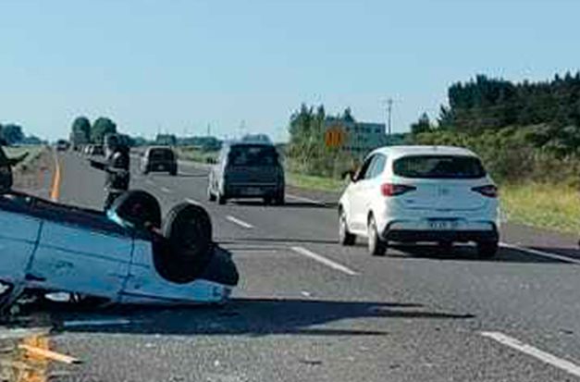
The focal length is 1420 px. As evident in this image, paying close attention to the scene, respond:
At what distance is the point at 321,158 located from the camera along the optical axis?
74178 millimetres

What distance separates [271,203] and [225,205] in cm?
187

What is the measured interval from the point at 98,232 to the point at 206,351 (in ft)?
7.31

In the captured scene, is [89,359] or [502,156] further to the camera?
[502,156]

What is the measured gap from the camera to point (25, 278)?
12.4 metres

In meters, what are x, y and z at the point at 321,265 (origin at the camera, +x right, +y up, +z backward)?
(0.41, -0.99, -18.87)

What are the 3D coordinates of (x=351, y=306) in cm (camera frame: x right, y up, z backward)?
(60, -115, -1416)

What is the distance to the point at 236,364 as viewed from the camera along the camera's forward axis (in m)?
10.4

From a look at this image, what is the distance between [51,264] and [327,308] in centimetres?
296

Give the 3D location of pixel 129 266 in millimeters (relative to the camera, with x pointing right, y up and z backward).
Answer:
(-1475, -696, -12964)

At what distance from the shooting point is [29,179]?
5586 centimetres

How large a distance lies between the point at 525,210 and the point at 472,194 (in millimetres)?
14838

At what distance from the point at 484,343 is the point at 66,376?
369 centimetres

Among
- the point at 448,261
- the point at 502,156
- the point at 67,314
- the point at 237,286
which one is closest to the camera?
the point at 67,314

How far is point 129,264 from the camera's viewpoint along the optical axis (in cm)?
1296

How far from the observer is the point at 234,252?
21033mm

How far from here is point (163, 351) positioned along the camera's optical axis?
436 inches

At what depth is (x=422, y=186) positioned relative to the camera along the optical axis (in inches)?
795

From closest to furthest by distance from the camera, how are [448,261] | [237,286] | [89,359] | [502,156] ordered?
[89,359], [237,286], [448,261], [502,156]

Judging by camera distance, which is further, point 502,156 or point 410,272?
point 502,156

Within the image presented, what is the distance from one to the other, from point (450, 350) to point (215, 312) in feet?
9.88

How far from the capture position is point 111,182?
62.0ft

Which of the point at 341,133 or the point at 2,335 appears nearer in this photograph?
the point at 2,335
